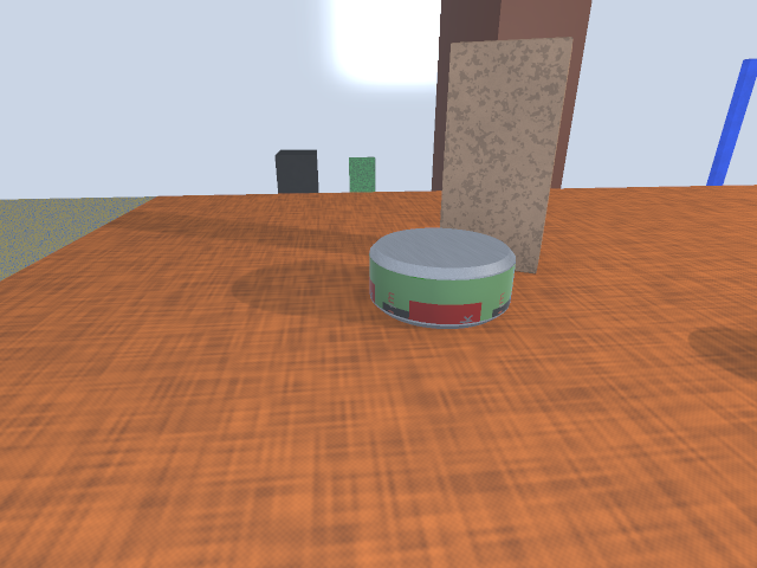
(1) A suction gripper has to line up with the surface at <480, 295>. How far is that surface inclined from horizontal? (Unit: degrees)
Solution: 90°
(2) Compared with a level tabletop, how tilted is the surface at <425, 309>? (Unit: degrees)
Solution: 90°
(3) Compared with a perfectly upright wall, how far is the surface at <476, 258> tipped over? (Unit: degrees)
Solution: 90°
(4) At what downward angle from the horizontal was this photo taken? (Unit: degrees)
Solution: 23°
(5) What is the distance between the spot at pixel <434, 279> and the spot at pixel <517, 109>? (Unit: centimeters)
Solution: 13.7cm
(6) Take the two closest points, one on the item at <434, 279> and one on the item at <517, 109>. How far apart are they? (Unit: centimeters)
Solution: 2.6cm
